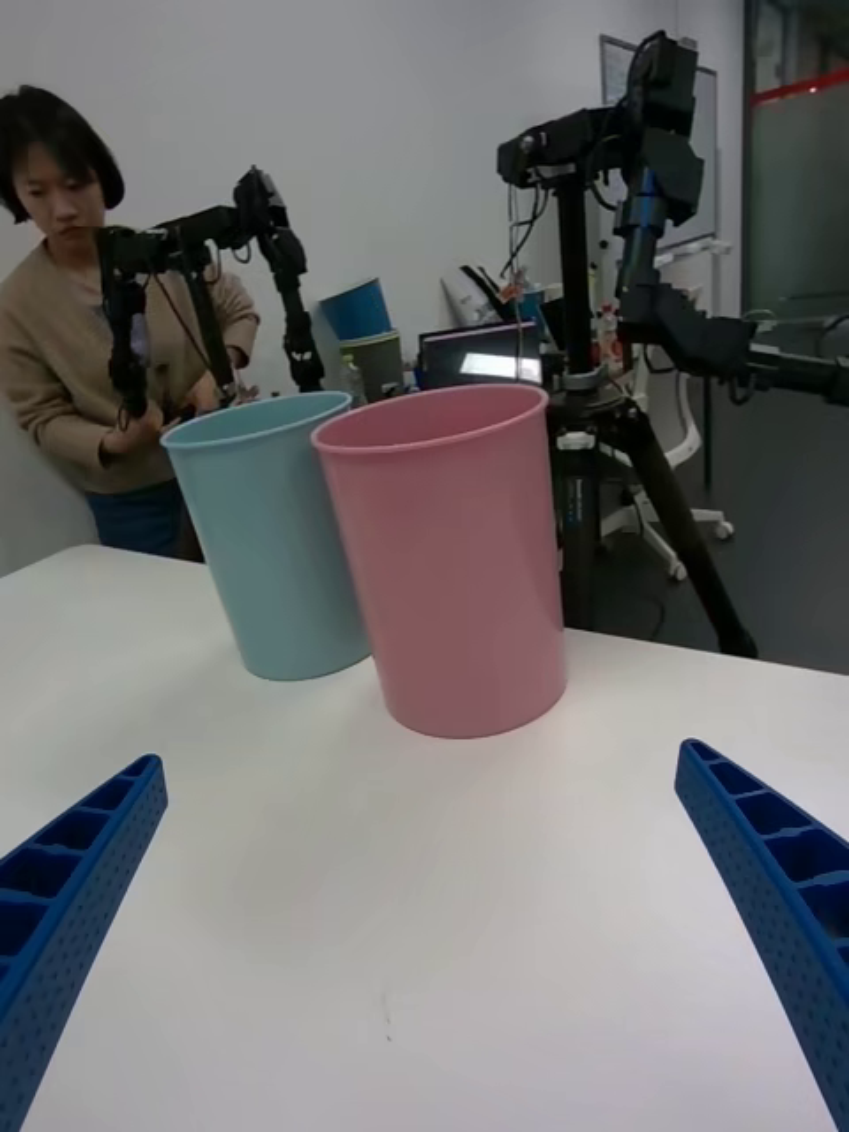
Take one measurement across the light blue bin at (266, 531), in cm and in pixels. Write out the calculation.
Actual size ~ 25.6 cm
Opposite edges: (254, 402), (291, 682)
Apparent size = sqrt((291 - 254)**2 + (682 - 402)**2) = 282 px
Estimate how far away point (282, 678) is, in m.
0.61
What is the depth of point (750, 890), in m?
0.11
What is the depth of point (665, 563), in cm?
229.8
